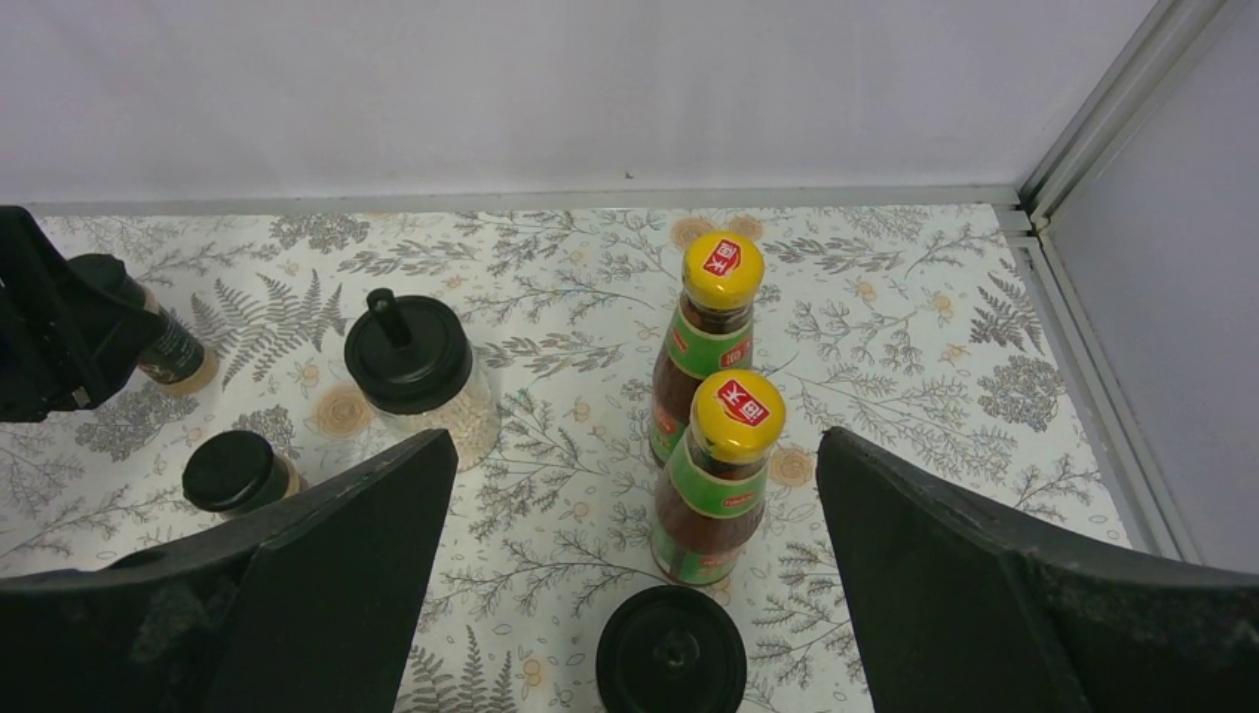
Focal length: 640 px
<question>Which is farther out, the yellow-capped bottle @ x=710, y=489 or the knobbed lid @ x=409, y=349?</question>
<answer>The knobbed lid.</answer>
<question>Teleop here, how wide is the knobbed lid @ x=409, y=349 so I can set the jaws in mm?</question>
<answer>66 mm.</answer>
<question>How far does the knobbed lid @ x=409, y=349 sit from the yellow-capped bottle @ x=710, y=489 in mm?</question>
<answer>174 mm.</answer>
